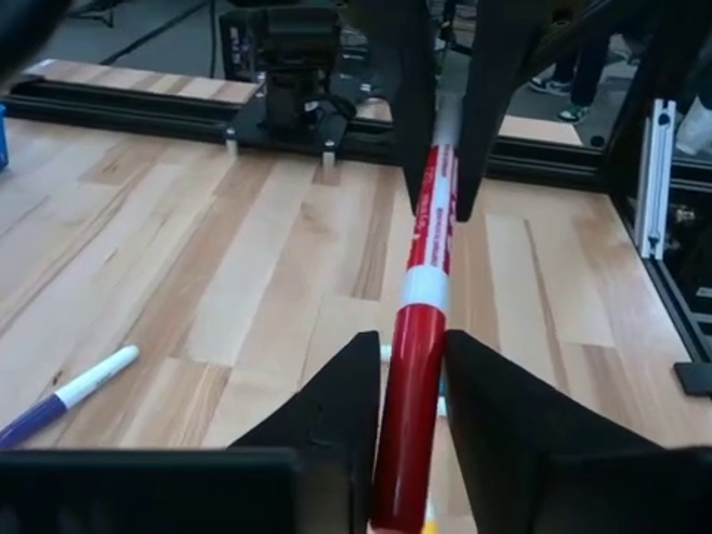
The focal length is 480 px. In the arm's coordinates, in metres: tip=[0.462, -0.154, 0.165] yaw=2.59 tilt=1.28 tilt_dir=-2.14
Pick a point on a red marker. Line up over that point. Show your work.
Red marker: at (408, 416)
Spot straight below the gripper: (415, 355)
Error right in the image ≈ -0.004 m
Error up in the image ≈ -0.020 m
Image right, in the arm's axes = (cos(yaw), sin(yaw)) = (cos(2.59), sin(2.59)) = (-0.852, 0.524)
Image up, in the arm's axes = (-sin(yaw), cos(yaw)) = (-0.524, -0.852)
Move = error right * image right + error up * image up = -0.004 * (-0.852, 0.524) + (-0.020) * (-0.524, -0.852) = (0.014, 0.015) m
Target = tip + move = (0.462, -0.154) + (0.014, 0.015) = (0.476, -0.139) m
Length of the move = sqrt(0.014^2 + 0.015^2) = 0.021 m
Lined up already (within 0.02 m)? 0.021 >= 0.02, so no
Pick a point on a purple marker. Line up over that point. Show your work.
Purple marker: at (82, 386)
Spot straight below the gripper: (415, 355)
Error right in the image ≈ -0.172 m
Error up in the image ≈ 0.108 m (measured in the arm's xy plane; from this camera angle, the point appears below the landing spot)
Image right, in the arm's axes = (cos(yaw), sin(yaw)) = (cos(2.59), sin(2.59)) = (-0.852, 0.524)
Image up, in the arm's axes = (-sin(yaw), cos(yaw)) = (-0.524, -0.852)
Move = error right * image right + error up * image up = -0.172 * (-0.852, 0.524) + 0.108 * (-0.524, -0.852) = (0.090, -0.182) m
Target = tip + move = (0.462, -0.154) + (0.090, -0.182) = (0.552, -0.336) m
Length of the move = sqrt(0.090^2 + (-0.182)^2) = 0.203 m
Lined up already (within 0.02 m)? 0.203 >= 0.02, so no
